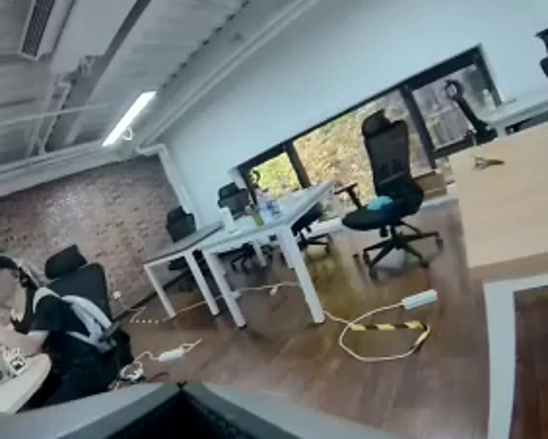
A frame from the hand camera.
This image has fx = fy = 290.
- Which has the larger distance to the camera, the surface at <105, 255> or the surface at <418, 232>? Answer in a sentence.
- Comparing how far the surface at <105, 255> and the surface at <418, 232> are from the camera, the farther is the surface at <105, 255>.
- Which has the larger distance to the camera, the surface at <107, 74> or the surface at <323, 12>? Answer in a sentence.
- Comparing how far the surface at <107, 74> and the surface at <323, 12> are from the camera, the farther is the surface at <323, 12>.
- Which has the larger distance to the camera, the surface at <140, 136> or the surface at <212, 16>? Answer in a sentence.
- Comparing how far the surface at <140, 136> and the surface at <212, 16> are from the camera, the farther is the surface at <140, 136>.
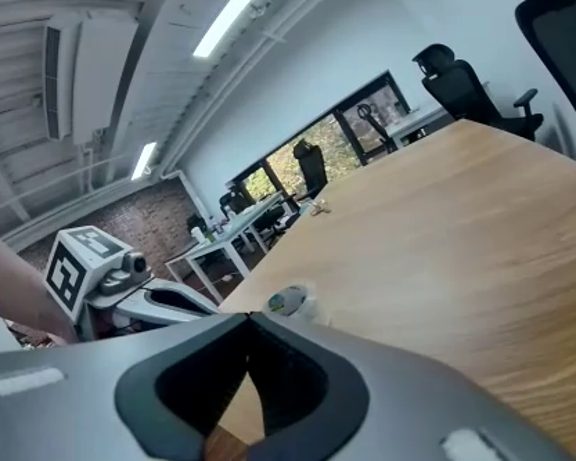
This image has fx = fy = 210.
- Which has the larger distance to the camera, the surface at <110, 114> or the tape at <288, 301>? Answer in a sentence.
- Comparing how far the surface at <110, 114> and the tape at <288, 301> are from the camera, the farther is the surface at <110, 114>.
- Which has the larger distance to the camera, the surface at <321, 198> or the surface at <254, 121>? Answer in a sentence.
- Comparing how far the surface at <321, 198> and the surface at <254, 121> are from the camera, the farther is the surface at <254, 121>.
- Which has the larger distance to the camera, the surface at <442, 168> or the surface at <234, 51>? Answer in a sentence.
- Comparing how far the surface at <442, 168> and the surface at <234, 51> are from the camera, the farther is the surface at <234, 51>.
